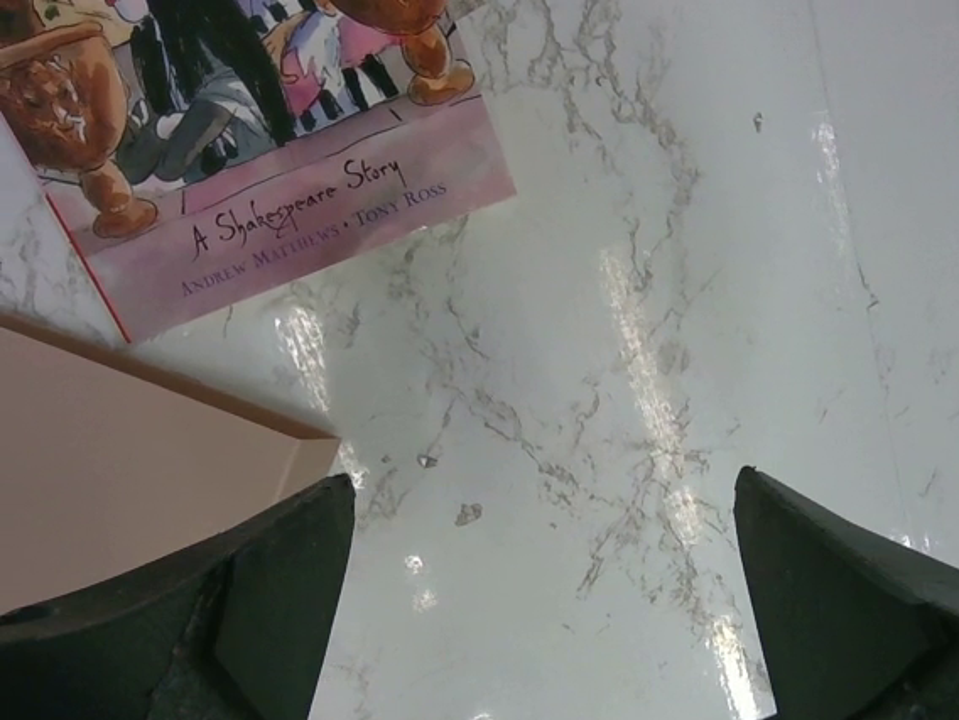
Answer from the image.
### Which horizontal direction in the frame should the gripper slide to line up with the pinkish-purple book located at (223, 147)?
left

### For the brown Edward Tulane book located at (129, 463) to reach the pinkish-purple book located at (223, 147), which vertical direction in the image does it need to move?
up

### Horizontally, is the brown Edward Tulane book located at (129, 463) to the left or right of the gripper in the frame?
left

